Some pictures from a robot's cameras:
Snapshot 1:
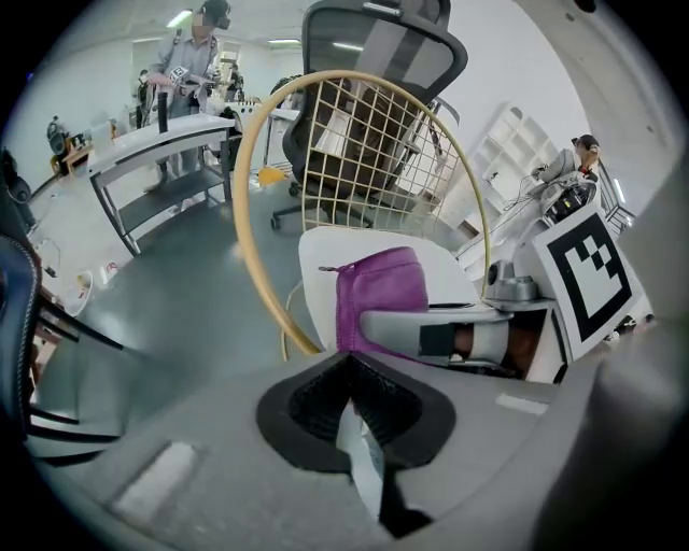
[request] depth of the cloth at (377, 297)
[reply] 13.3 cm
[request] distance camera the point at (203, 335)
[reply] 43.4 cm
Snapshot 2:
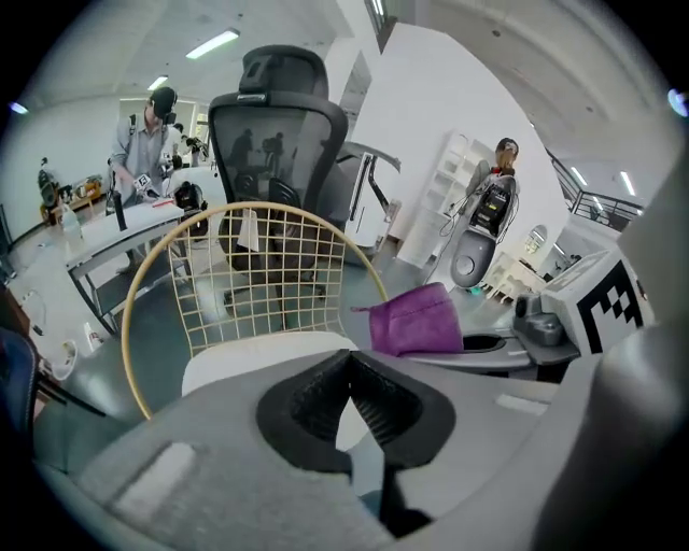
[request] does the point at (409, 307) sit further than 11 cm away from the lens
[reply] yes
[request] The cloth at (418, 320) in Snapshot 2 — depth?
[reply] 13.7 cm
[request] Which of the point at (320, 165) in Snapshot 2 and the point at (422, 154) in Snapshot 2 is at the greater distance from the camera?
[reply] the point at (422, 154) in Snapshot 2
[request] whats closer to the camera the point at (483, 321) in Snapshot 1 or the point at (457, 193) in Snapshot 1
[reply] the point at (483, 321) in Snapshot 1
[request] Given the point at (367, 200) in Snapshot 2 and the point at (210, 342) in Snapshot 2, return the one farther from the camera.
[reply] the point at (367, 200) in Snapshot 2
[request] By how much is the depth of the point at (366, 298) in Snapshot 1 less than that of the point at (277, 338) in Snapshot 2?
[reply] 23.2 cm
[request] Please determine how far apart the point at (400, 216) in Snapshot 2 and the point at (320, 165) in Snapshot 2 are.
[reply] 214.2 cm
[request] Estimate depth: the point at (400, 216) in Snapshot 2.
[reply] 233.7 cm
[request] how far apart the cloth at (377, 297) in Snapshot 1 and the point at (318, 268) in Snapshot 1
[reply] 9.2 cm
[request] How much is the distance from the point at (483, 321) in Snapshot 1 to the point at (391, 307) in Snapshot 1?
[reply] 6.7 cm
